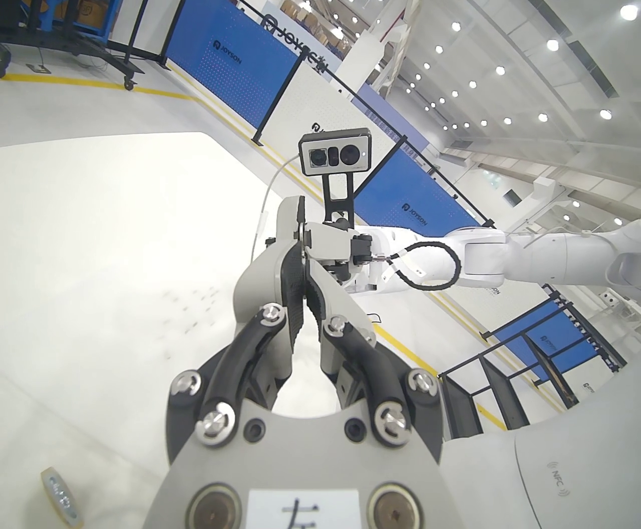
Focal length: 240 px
greater camera distance (the spot at pixel [55, 133], the spot at pixel [179, 425]): The spot at pixel [55, 133].
greater camera distance (the spot at pixel [407, 178], the spot at pixel [315, 351]): The spot at pixel [407, 178].
greater camera distance (the spot at pixel [343, 345], the spot at pixel [202, 412]): The spot at pixel [343, 345].
the spot at pixel [520, 353] distance from viewpoint: 3.016 metres.
the spot at pixel [343, 345] / the spot at pixel [179, 425] distance: 0.054 metres.
